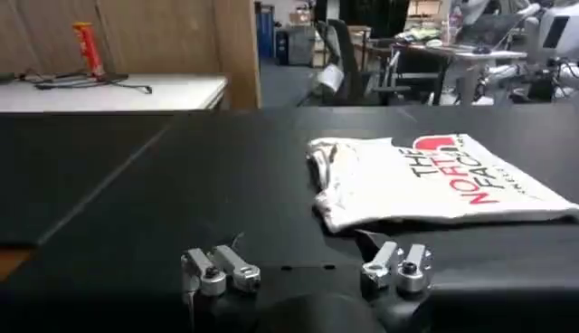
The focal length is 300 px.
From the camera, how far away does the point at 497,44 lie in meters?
1.717

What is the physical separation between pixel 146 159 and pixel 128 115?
314mm

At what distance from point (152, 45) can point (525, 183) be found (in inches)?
60.27

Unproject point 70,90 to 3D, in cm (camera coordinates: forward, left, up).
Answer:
(112.0, 82.3, 28.6)

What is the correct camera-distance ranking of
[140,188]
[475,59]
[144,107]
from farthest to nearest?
[475,59] > [144,107] > [140,188]

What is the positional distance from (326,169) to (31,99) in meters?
1.133

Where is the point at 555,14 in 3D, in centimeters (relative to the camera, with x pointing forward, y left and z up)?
(168.8, -151.4, 85.8)

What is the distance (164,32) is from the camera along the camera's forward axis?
4.563 feet

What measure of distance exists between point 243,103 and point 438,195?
1.087 m

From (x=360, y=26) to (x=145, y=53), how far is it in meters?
1.871

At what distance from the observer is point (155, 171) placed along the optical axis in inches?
19.22

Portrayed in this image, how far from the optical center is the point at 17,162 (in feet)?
1.738

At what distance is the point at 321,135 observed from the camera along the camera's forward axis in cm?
59.9

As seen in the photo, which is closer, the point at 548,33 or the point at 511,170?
the point at 511,170

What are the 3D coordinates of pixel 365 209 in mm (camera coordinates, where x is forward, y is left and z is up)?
(345, -91, -50)

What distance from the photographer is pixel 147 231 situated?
0.351m

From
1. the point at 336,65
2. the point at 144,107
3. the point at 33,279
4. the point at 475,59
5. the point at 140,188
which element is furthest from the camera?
the point at 336,65

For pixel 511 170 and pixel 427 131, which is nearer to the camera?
pixel 511 170

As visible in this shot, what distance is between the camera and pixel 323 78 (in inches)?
144.65

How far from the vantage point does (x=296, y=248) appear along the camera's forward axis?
319 mm

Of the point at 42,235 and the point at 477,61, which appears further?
the point at 477,61

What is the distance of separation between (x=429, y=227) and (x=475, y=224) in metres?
0.053

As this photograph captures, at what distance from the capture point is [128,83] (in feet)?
3.975
